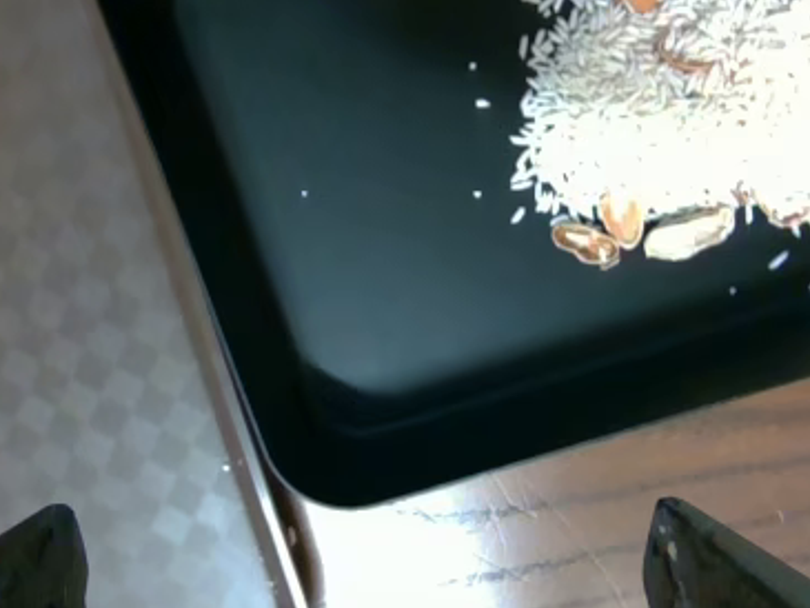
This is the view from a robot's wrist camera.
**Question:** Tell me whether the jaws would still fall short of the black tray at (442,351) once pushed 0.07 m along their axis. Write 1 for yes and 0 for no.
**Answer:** 1

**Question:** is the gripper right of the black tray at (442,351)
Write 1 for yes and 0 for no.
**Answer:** 0

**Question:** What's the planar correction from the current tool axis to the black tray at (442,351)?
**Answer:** right by 0.030 m, then down by 0.044 m

